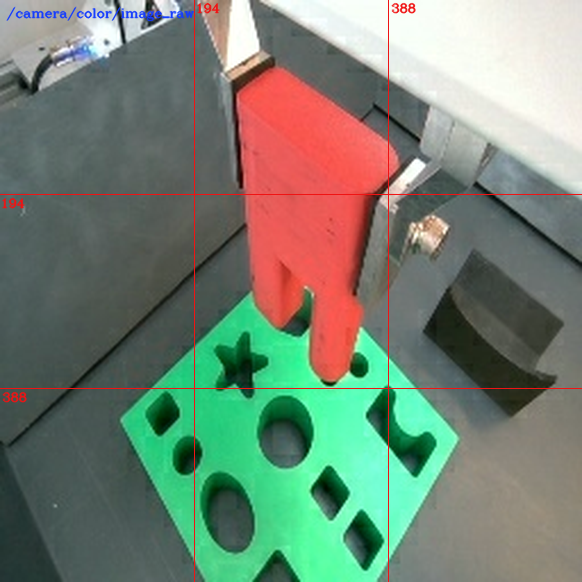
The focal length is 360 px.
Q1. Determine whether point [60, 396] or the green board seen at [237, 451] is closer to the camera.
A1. green board seen at [237, 451]

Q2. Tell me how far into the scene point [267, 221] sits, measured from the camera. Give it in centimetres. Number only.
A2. 15.7

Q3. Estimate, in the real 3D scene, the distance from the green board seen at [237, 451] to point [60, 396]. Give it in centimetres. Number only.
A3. 21.2

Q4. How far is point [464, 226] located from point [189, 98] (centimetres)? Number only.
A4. 40.4

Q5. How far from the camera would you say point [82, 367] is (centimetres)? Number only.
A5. 39.0

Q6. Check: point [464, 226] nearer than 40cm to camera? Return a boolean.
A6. false

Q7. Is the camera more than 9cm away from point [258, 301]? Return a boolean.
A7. true

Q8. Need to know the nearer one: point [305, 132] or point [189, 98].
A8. point [305, 132]

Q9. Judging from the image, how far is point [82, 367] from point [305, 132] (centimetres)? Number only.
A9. 36.6

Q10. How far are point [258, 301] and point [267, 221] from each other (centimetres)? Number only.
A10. 5.5

